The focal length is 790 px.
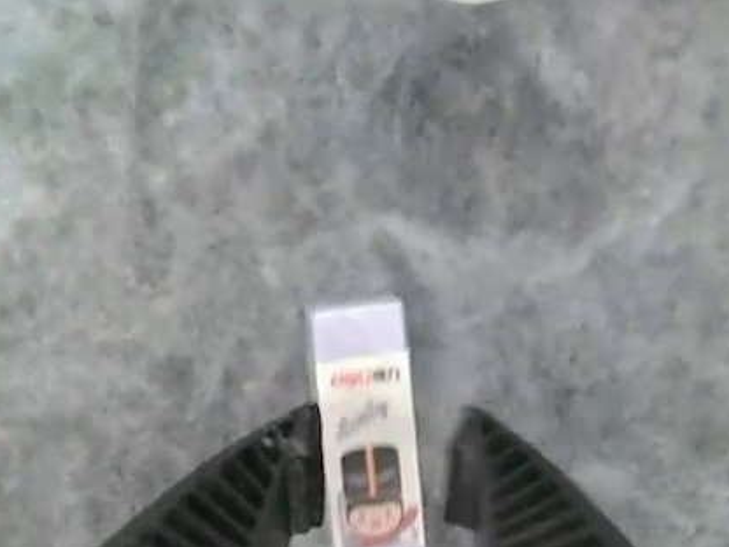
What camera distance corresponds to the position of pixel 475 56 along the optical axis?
136 mm

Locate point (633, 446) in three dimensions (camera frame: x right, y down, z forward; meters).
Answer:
(0.050, 0.032, 0.145)

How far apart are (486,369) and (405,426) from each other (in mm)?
21

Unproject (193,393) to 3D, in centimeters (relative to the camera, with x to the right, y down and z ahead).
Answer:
(-3.1, 2.2, 14.3)

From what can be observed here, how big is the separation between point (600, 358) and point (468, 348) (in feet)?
0.079

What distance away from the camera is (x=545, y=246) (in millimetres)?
140

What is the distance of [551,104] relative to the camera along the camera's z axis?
0.137m

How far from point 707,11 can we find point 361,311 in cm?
7.8

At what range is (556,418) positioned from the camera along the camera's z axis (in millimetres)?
144

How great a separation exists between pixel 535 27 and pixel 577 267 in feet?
0.138

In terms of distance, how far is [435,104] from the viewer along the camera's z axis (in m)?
0.137

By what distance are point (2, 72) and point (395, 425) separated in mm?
88

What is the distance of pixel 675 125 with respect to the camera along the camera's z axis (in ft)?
0.451

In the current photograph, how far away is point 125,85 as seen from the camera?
13.7 cm

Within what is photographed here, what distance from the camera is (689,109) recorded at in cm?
13.7

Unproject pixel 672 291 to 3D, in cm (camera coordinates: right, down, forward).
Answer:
(5.5, 0.3, 14.1)

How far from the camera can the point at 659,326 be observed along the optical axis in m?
0.142

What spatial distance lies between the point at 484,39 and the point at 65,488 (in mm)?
110
